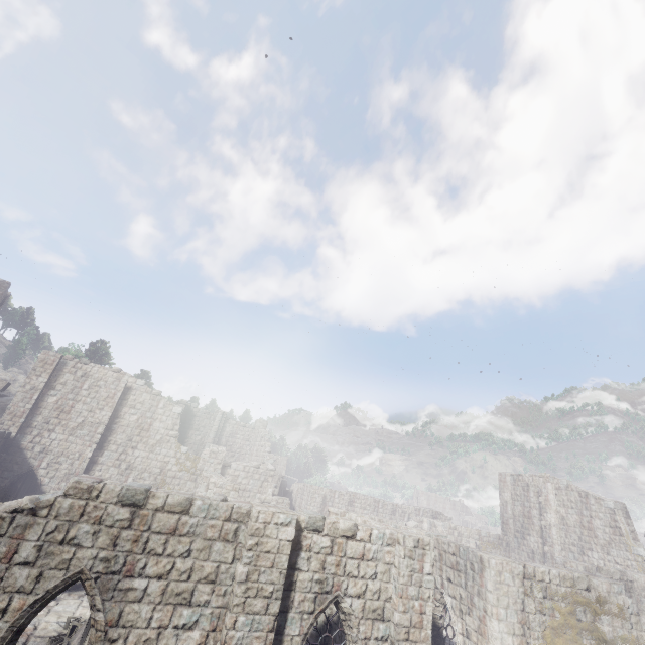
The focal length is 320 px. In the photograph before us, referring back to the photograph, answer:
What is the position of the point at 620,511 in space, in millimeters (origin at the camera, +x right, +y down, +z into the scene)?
(23418, 14859, 25359)

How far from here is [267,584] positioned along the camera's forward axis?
8633 mm

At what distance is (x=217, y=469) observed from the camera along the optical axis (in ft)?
87.5

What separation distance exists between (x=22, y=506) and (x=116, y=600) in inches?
123

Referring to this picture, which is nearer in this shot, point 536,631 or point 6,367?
point 536,631

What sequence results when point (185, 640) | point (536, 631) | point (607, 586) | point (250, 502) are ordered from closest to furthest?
point (185, 640) → point (250, 502) → point (536, 631) → point (607, 586)

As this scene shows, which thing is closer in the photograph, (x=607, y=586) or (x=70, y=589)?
(x=607, y=586)

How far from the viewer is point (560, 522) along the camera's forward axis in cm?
2864

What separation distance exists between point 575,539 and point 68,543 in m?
36.0

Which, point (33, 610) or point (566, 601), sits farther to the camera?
point (566, 601)

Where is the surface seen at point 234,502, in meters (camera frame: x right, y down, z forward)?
(-2.58, 5.26, 9.44)

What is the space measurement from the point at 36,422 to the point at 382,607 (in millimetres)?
26504

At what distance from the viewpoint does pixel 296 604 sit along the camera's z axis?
9.03 metres

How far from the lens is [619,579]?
728 inches

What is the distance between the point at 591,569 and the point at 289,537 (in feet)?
64.0

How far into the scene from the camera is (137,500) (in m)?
8.43

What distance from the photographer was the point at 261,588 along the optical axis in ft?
28.1

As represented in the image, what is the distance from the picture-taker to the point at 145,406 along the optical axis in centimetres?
2650

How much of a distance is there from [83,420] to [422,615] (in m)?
25.9

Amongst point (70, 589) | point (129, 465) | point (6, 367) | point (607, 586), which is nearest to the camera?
point (607, 586)

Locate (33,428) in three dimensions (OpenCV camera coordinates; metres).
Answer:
(-20.90, 7.70, 23.34)

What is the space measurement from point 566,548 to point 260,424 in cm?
3103

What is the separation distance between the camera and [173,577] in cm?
821
